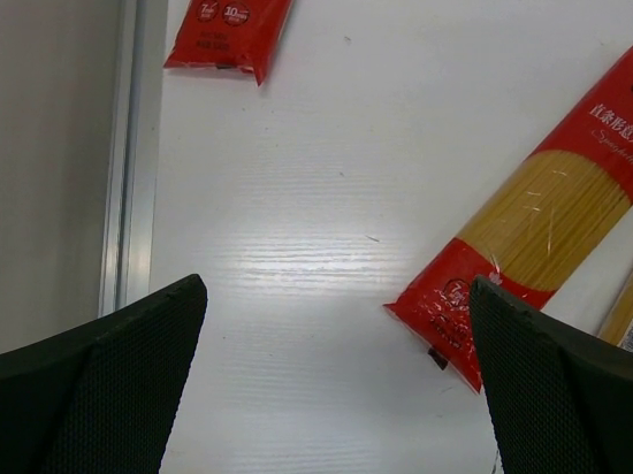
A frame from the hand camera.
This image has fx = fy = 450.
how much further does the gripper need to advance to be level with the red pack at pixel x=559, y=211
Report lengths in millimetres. 141 mm.
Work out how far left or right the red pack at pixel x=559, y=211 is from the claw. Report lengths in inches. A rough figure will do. Right by 6 in.
